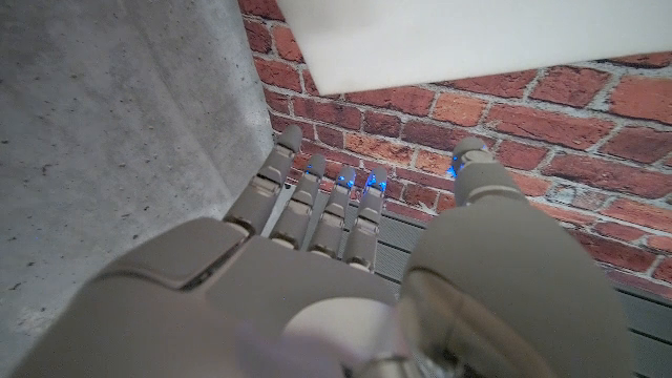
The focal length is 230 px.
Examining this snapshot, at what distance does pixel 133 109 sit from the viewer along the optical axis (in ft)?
1.295
